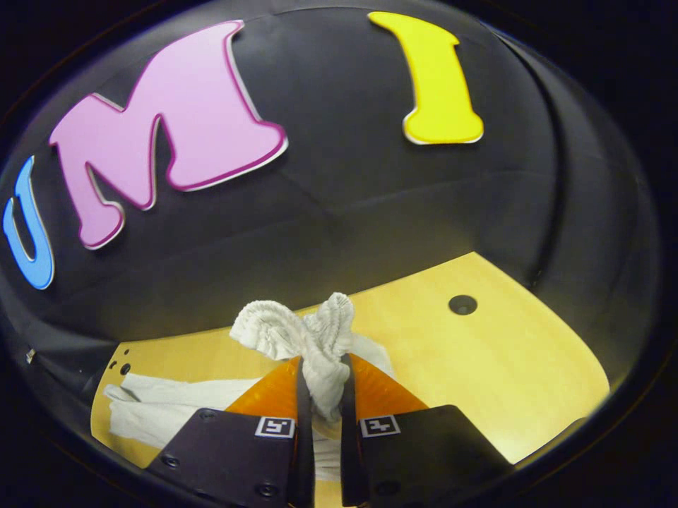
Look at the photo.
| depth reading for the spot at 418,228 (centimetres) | 36.2 |
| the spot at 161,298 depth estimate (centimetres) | 31.7 |
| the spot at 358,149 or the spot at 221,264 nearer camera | spot at 358,149 |
